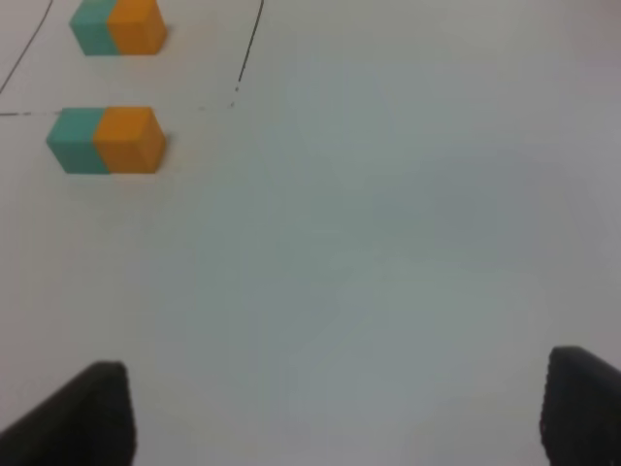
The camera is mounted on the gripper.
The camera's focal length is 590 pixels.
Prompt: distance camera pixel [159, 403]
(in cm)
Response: 36.8

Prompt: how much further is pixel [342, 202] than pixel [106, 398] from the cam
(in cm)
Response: 35.0

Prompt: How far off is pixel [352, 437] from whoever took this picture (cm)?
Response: 34.4

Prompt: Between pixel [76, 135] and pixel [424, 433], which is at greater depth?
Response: pixel [76, 135]

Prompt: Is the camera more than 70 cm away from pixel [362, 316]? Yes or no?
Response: no

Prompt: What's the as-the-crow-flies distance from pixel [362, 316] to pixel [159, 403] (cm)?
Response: 13.9

